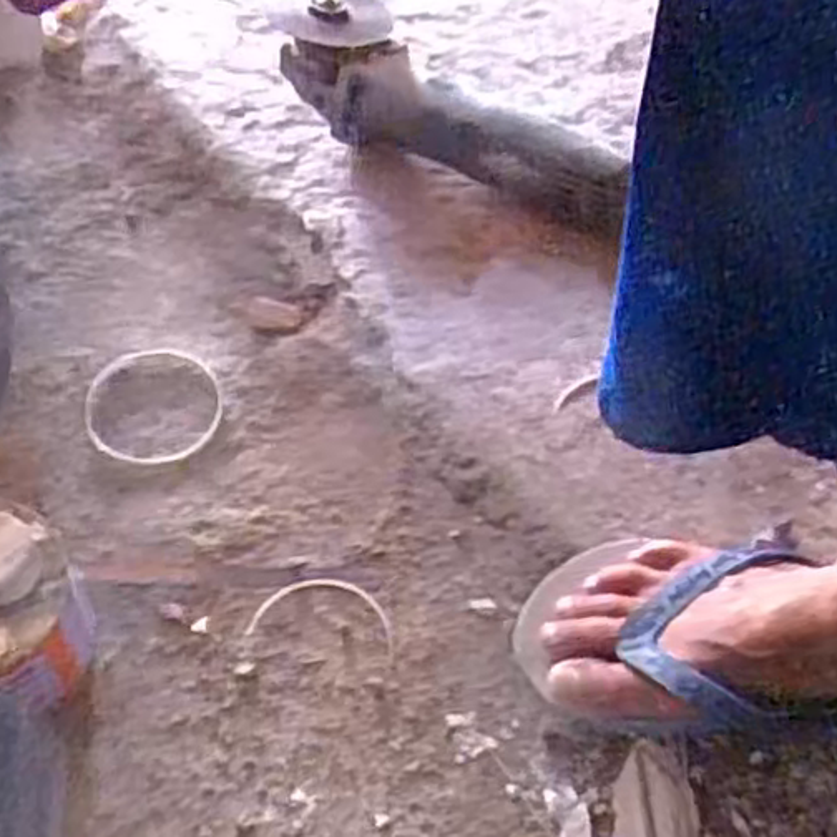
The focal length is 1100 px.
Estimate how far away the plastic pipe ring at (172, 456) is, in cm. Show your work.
Edges: (83, 406), (225, 406)
Physical size ≈ 9.4 cm
Size in pixels = 225 − 83 = 142 px
Depth = focal length × physical size / size in pixels = 1100 × 9.4 / 142 = 72.8 cm
